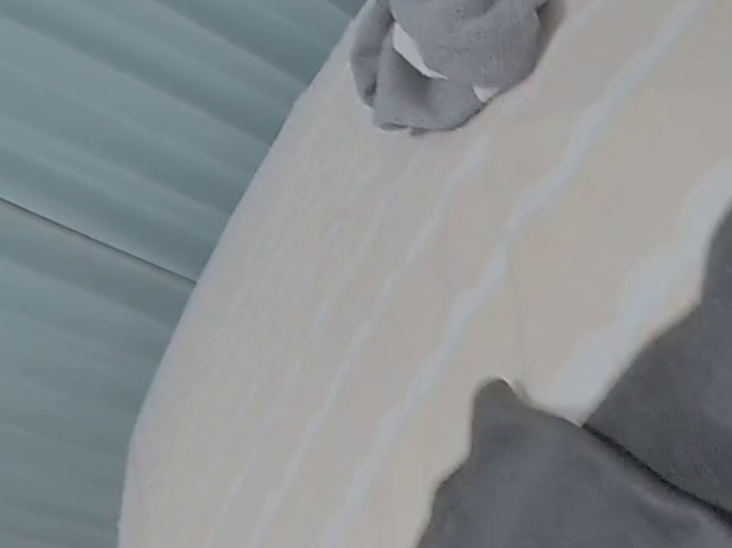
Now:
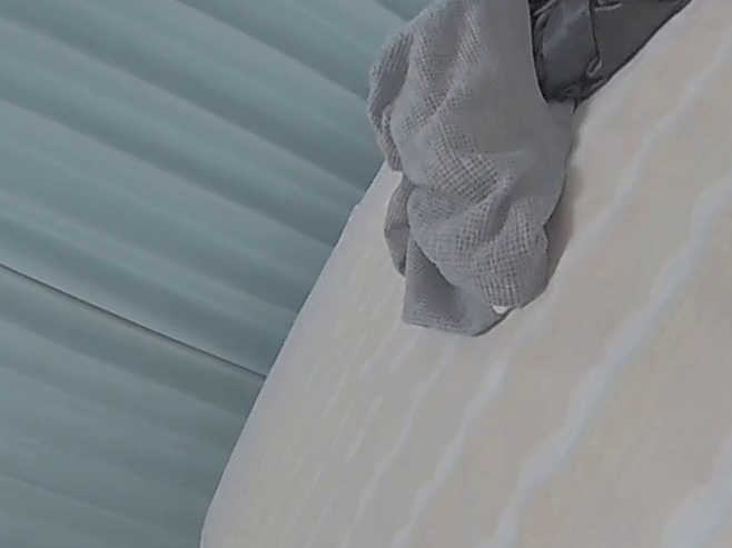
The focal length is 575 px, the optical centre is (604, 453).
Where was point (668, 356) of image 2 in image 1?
[678, 73]
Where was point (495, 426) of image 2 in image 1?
[478, 190]
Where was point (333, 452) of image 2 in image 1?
[280, 300]
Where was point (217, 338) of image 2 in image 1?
[149, 241]
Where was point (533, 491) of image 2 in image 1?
[525, 227]
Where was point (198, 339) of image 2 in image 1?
[129, 243]
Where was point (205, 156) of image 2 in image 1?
[144, 47]
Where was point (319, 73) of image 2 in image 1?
out of view
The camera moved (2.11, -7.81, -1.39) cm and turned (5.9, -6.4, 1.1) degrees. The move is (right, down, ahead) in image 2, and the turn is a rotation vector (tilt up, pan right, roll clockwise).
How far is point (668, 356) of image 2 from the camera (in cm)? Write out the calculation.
Same point in image 1: (678, 73)
Lens distortion: too large to triangulate
Estimated depth ≈ 19.7 cm
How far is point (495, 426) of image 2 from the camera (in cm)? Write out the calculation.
Same point in image 1: (478, 190)
Lens distortion: too large to triangulate
Estimated depth ≈ 27.1 cm
